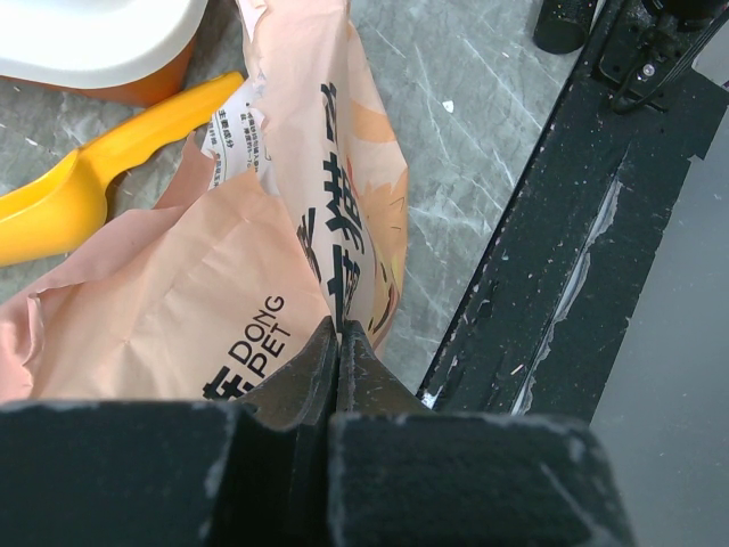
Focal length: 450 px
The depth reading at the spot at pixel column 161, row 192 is 0.30 m.
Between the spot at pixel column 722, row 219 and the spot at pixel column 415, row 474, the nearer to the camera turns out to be the spot at pixel column 415, row 474.
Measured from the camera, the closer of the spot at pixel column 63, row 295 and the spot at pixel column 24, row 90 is the spot at pixel column 63, row 295.
